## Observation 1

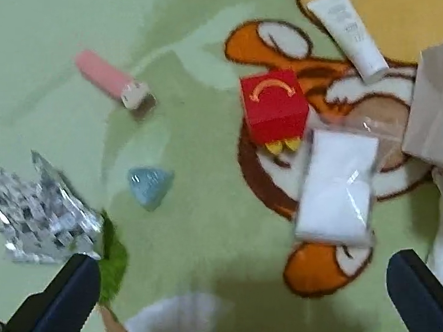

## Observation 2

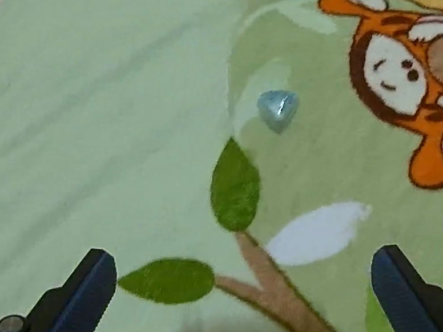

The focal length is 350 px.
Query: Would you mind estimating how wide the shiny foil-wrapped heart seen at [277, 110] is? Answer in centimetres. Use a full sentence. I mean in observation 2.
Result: The estimated width of the shiny foil-wrapped heart seen at [277, 110] is 3.9 cm.
